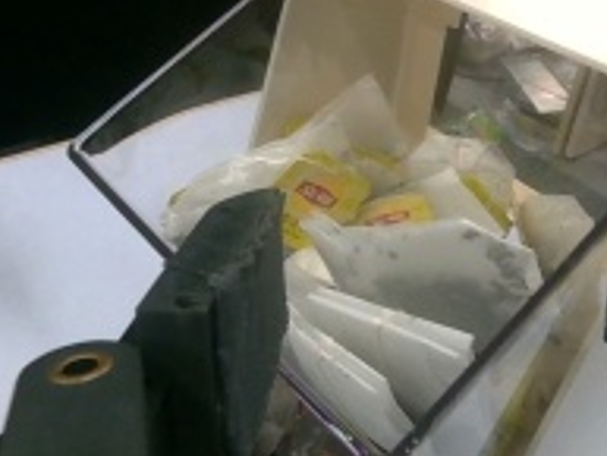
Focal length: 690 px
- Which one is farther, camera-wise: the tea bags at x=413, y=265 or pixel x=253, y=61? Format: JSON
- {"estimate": "pixel x=253, y=61"}
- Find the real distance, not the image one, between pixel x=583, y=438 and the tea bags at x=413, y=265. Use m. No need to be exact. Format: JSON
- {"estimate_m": 0.10}
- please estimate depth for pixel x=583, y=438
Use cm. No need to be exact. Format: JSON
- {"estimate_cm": 21}
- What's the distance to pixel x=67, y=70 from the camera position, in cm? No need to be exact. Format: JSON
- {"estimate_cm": 88}
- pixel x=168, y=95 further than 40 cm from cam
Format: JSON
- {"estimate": false}
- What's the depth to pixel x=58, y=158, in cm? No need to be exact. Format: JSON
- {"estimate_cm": 54}
